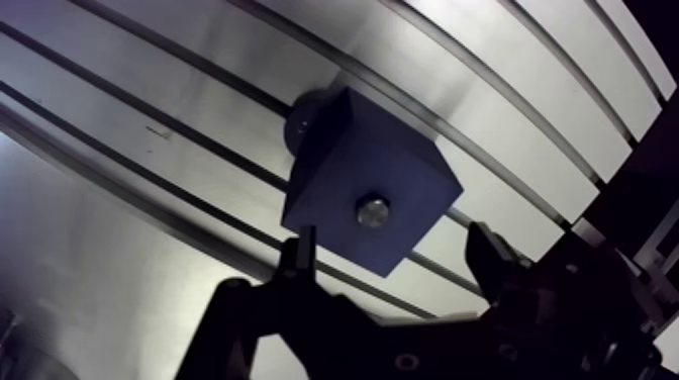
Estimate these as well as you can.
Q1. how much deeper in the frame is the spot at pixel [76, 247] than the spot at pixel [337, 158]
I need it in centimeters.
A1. 10.6

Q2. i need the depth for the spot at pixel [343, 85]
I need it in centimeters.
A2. 24.8

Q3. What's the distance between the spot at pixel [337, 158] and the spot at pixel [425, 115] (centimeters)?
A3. 9.8

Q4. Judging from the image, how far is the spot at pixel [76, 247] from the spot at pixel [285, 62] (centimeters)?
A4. 25.3

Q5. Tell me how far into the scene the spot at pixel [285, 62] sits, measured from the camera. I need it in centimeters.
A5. 24.1

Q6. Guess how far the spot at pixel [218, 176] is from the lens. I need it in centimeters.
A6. 28.2

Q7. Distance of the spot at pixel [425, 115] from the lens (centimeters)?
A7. 26.3

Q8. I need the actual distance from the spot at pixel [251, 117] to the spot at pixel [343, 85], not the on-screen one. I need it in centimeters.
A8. 6.6

